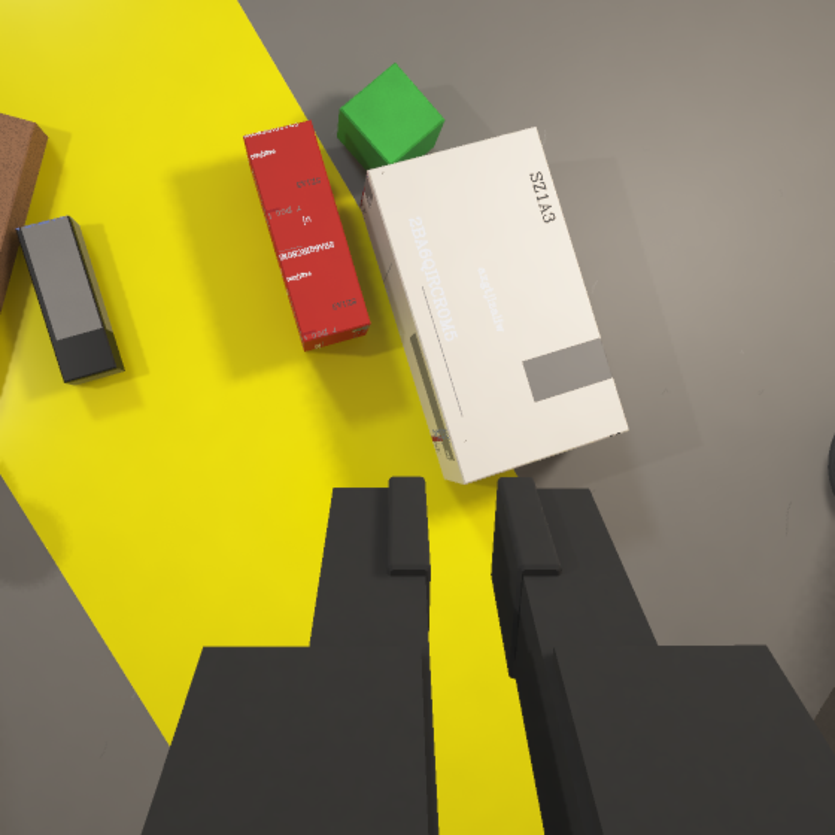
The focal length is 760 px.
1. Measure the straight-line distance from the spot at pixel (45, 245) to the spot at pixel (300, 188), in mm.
135
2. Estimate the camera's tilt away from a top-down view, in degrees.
8
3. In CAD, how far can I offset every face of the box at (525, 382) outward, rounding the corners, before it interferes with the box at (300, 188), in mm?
18
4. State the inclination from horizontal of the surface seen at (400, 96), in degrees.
0
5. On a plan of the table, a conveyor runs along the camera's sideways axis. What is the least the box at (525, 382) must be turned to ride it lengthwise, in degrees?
73
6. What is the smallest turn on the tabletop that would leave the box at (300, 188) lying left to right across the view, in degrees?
74
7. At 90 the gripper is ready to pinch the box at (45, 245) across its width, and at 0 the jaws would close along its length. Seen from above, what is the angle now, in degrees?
72
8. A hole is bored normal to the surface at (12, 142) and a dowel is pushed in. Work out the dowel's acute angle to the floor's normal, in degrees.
0
